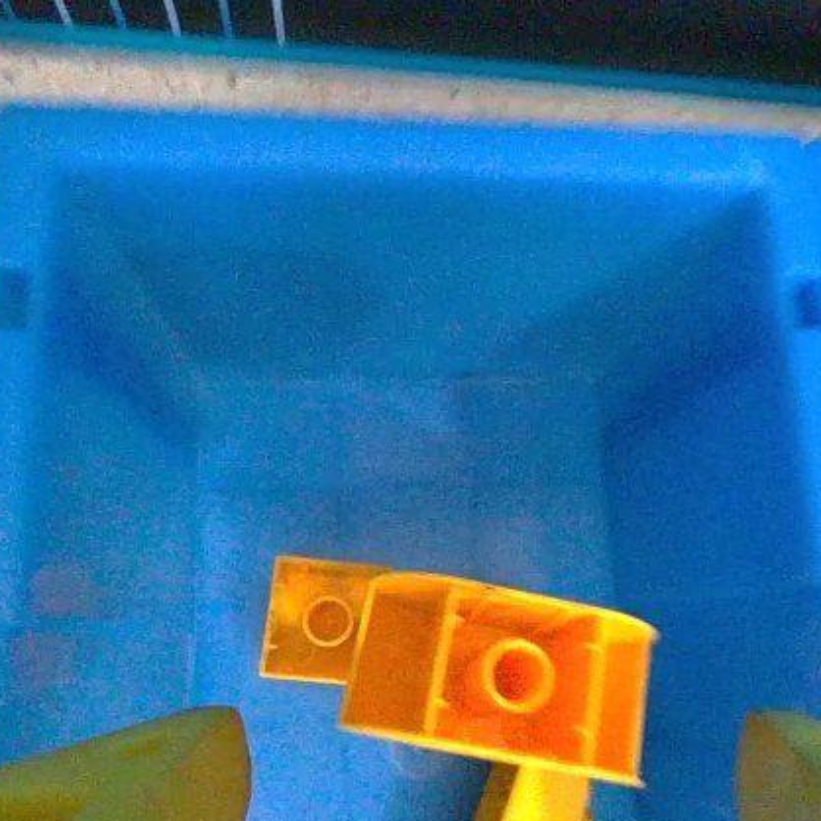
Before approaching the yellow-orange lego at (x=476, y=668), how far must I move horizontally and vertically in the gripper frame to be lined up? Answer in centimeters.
0.3cm left and 2.7cm down
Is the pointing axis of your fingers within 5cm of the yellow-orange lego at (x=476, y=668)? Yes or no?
Yes
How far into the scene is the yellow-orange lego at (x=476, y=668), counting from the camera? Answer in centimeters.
14.5cm
